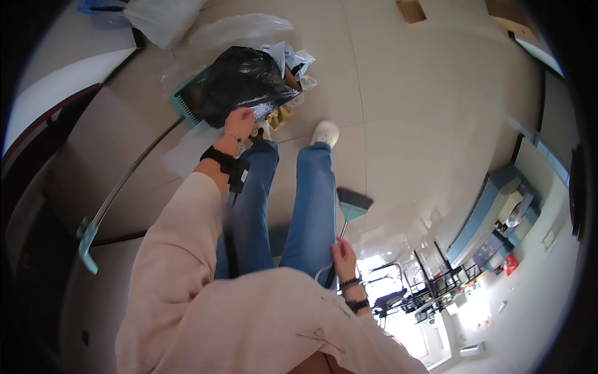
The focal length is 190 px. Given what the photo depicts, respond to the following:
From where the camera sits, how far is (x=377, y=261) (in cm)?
219.0

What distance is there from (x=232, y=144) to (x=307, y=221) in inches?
11.92

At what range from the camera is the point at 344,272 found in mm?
412

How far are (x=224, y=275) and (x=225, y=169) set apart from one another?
236mm

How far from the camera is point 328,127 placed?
0.812m

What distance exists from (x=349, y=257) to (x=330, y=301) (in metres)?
0.216

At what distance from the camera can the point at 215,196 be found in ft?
0.897

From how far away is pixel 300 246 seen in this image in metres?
0.507

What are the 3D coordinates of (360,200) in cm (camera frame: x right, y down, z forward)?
(42.9, 4.1, 117.4)

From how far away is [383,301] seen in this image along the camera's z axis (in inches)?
64.20

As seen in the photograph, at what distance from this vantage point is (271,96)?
598mm

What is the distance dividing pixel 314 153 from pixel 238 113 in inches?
16.84

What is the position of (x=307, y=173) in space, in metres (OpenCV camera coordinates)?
(0.047, -0.069, 0.655)

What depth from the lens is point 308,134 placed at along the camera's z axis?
898mm

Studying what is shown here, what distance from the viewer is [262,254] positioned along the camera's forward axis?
0.496 metres

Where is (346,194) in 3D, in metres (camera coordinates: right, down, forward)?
(0.321, 0.001, 1.124)
